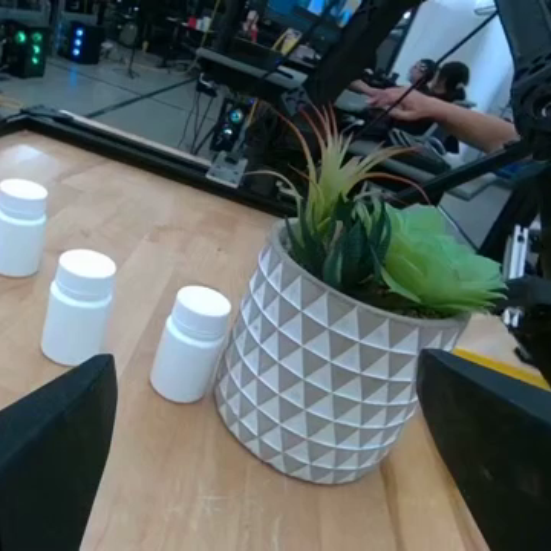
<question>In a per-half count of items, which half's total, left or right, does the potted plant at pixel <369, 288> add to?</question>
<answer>right</answer>
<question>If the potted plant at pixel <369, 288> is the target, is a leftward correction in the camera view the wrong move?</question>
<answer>yes</answer>
